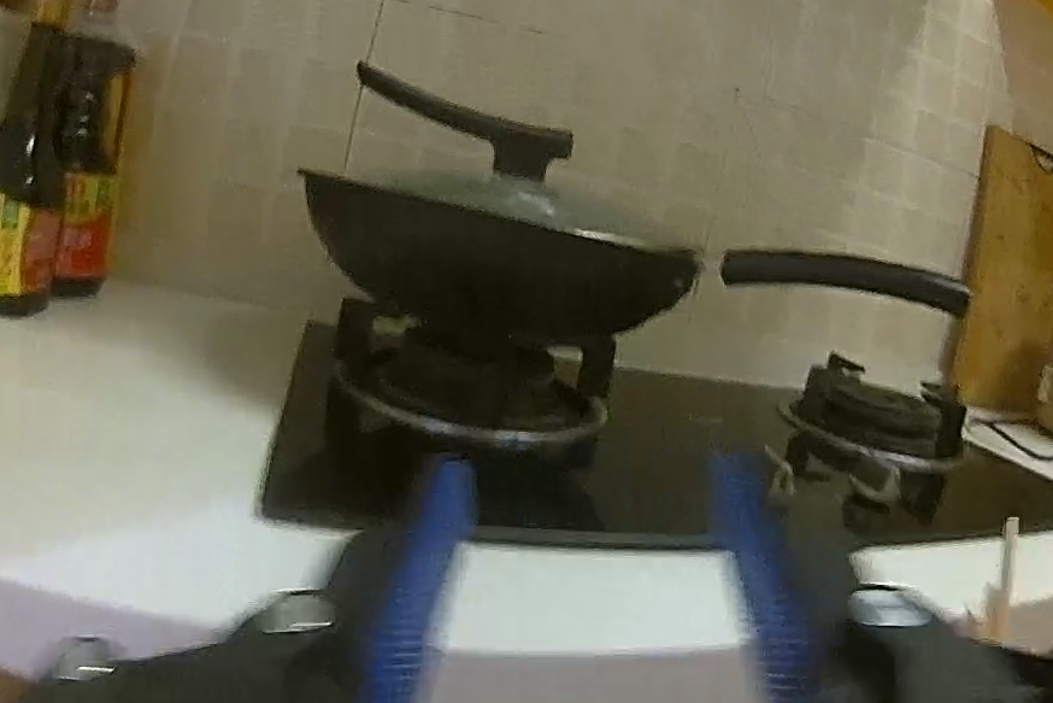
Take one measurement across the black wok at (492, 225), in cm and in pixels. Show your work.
Actual size ≈ 24.1 cm
Edge pixels: (352, 178), (688, 291)
Size in the image = √((688 - 352)² + (291 - 178)²) = 354 px
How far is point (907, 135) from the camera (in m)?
1.009
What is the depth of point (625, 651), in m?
0.284
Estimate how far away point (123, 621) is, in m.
0.215
